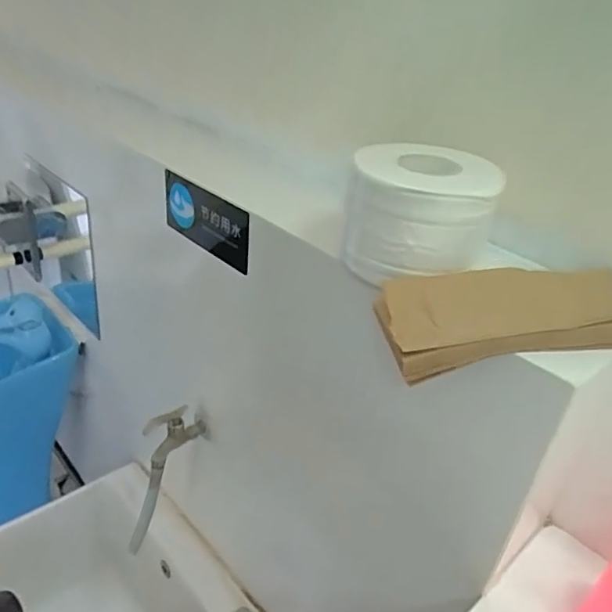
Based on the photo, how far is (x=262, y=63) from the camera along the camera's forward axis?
65.0cm

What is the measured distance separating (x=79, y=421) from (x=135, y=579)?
61.5 cm

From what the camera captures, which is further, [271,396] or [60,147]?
[60,147]

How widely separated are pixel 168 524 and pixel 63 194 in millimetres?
1033

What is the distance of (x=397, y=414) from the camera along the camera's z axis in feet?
2.316

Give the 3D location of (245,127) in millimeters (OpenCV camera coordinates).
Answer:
(-91, -268, 819)

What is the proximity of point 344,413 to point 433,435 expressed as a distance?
0.500 ft

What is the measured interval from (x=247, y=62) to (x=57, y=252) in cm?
99.0

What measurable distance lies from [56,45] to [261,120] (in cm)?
114.7

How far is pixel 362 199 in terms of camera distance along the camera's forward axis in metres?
0.476

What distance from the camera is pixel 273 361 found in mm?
891

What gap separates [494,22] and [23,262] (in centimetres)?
136.6

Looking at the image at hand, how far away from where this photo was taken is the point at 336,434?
815 millimetres

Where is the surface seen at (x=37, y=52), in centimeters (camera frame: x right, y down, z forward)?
(-80.6, -75.9, 163.9)

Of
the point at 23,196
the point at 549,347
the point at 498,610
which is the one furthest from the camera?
the point at 23,196

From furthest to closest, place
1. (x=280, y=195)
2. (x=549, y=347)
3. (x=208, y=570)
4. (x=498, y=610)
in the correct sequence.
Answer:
(x=208, y=570) > (x=280, y=195) > (x=498, y=610) > (x=549, y=347)

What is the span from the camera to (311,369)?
2.664 ft

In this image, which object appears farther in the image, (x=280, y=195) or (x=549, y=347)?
(x=280, y=195)

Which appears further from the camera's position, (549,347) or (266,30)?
(266,30)

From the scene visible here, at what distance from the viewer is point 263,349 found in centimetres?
90.0

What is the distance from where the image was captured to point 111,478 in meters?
1.139

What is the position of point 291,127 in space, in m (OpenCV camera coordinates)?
(-0.019, -0.229, 0.698)

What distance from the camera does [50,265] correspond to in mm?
1601
